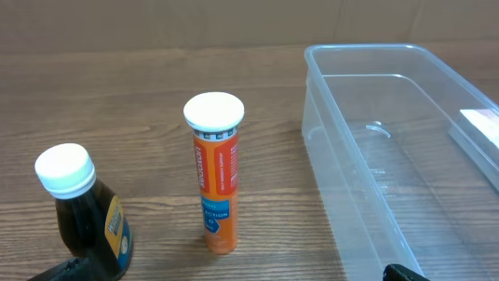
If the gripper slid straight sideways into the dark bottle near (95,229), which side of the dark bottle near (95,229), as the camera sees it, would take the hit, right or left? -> right
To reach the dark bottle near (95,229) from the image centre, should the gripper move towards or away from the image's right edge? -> away from
